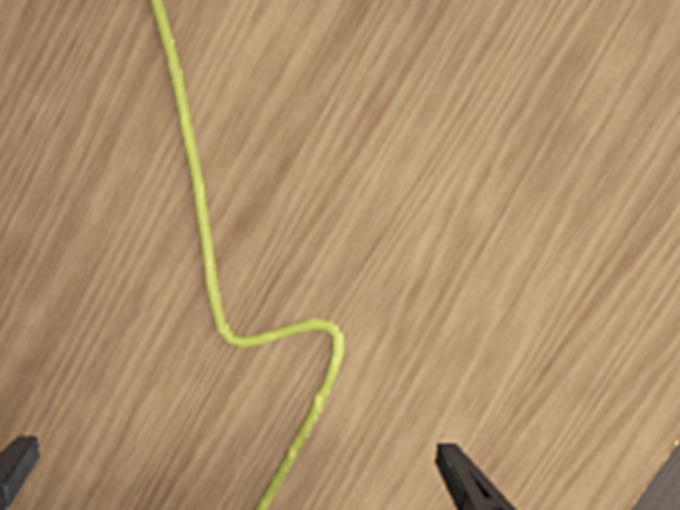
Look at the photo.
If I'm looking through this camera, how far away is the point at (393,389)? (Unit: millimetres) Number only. 200
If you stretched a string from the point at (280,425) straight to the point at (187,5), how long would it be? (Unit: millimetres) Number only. 135
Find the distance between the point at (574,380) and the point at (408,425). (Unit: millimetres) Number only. 55
